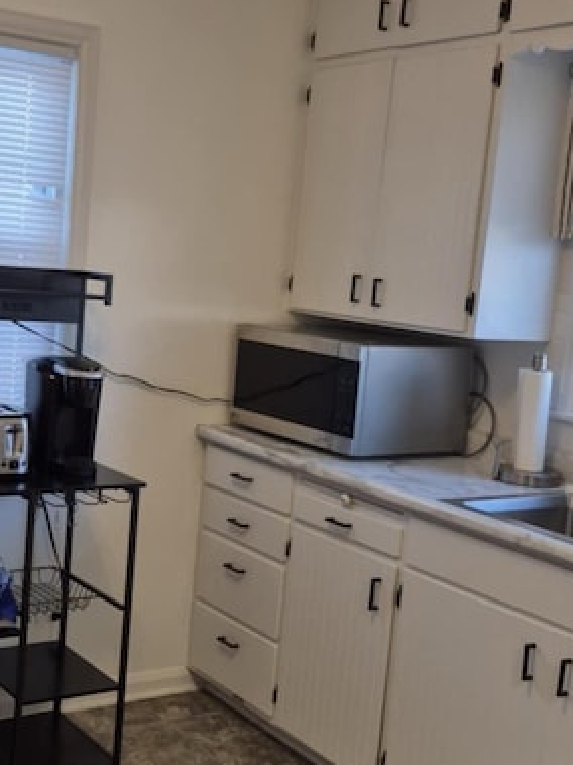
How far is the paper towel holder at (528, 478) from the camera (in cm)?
324.0
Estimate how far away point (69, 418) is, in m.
3.180
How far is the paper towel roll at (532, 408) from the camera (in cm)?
322.1
